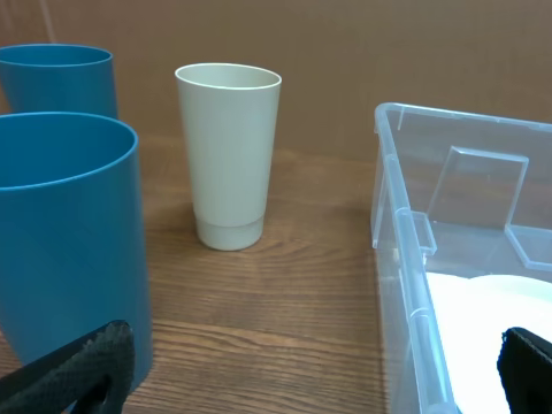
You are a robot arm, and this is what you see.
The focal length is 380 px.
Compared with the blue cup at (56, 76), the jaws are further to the right in the image.
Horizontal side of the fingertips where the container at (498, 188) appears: right
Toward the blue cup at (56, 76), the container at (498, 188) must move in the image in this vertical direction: up.
